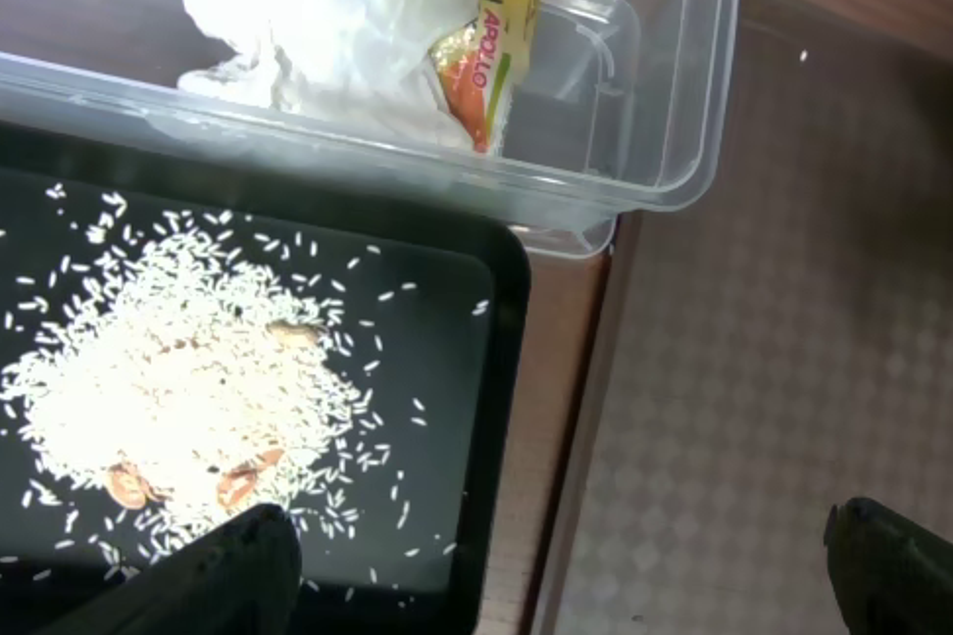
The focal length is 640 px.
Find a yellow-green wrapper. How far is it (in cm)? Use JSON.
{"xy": [485, 55], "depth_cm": 27.9}
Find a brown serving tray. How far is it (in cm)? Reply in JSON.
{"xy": [769, 389], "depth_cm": 33.7}
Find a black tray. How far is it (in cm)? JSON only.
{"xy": [455, 445], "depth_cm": 29.7}
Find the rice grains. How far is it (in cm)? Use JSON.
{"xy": [159, 381], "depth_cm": 27.1}
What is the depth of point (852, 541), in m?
0.09
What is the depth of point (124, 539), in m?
0.26
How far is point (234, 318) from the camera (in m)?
0.28
